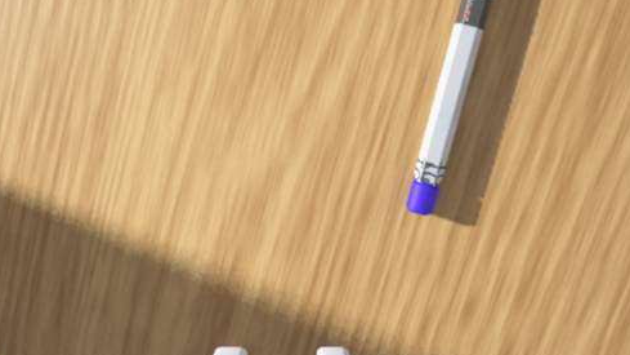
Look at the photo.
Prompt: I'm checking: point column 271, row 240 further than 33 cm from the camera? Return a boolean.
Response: false

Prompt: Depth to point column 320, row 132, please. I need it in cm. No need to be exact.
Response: 21 cm

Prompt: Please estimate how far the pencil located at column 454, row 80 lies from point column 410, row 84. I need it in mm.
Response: 16 mm

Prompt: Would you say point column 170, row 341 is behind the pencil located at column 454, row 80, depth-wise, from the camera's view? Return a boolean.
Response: true

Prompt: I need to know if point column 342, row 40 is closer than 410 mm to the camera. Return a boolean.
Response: true

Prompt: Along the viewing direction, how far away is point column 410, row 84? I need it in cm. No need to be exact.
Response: 21 cm

